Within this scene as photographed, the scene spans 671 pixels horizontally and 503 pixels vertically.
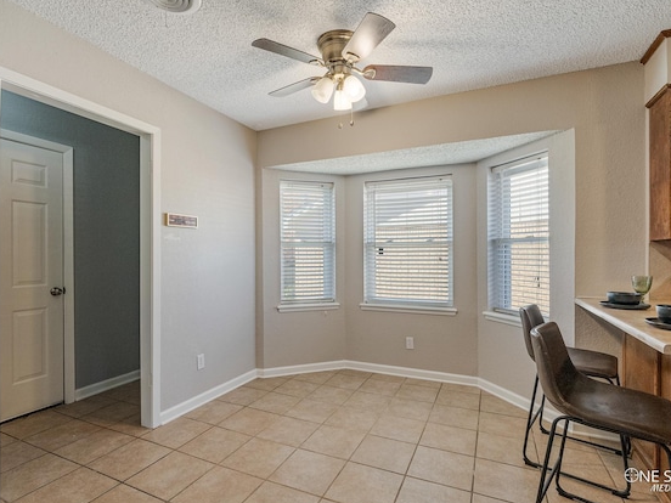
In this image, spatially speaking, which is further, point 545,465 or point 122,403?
point 122,403

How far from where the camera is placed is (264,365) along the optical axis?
11.8 ft

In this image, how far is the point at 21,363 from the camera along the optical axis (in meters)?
2.71

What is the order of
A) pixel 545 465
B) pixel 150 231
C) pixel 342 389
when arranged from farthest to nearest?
pixel 342 389 > pixel 150 231 > pixel 545 465

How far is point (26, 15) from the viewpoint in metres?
1.87

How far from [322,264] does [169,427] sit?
6.75 feet

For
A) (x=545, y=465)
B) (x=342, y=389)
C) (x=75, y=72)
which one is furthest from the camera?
(x=342, y=389)

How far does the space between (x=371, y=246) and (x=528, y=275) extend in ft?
4.97

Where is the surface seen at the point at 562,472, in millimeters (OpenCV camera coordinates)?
(1301, 1267, 2009)

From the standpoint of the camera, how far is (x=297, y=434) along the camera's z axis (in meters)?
2.45

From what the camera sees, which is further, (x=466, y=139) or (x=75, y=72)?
(x=466, y=139)

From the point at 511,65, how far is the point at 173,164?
255 centimetres

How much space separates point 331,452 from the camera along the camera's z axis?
222 centimetres

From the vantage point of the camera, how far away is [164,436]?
7.94 feet

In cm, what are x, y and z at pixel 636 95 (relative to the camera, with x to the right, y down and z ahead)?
(200, -104, 234)

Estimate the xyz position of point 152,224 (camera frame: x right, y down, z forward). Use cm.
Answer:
(-133, -20, 254)

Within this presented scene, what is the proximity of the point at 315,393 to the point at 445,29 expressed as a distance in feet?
9.59

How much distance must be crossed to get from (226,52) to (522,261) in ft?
9.05

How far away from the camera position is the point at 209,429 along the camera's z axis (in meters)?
2.53

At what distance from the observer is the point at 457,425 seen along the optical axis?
256 cm

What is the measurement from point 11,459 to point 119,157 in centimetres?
259

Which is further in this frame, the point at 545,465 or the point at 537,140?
the point at 537,140

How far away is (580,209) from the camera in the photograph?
8.00 feet
